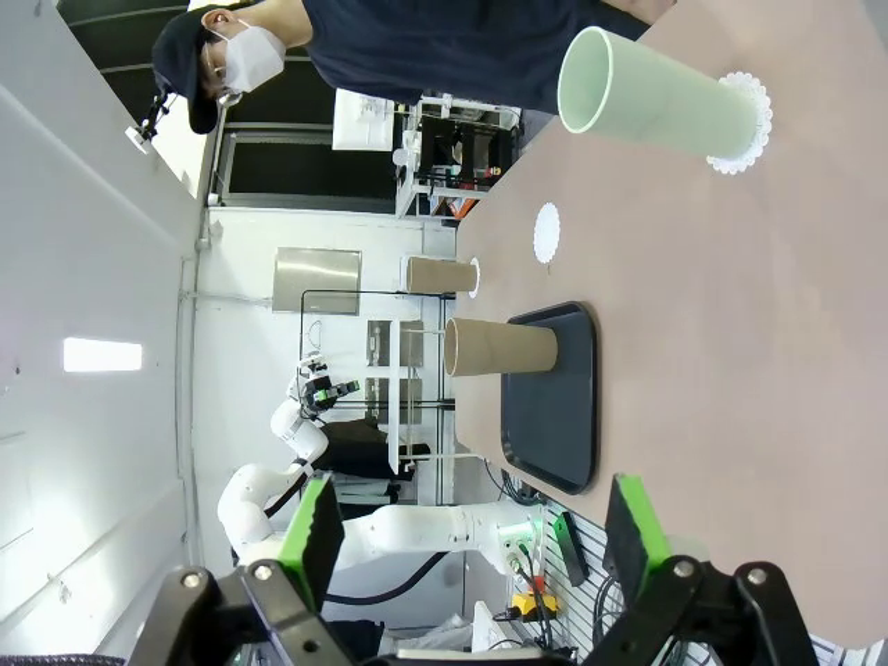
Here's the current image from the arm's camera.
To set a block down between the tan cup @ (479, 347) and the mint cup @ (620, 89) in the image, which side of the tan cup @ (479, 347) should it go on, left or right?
right
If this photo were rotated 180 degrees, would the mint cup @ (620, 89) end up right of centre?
no
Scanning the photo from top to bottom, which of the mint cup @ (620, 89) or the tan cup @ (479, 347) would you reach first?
the mint cup
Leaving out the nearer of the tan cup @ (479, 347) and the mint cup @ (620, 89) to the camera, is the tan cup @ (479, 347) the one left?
yes
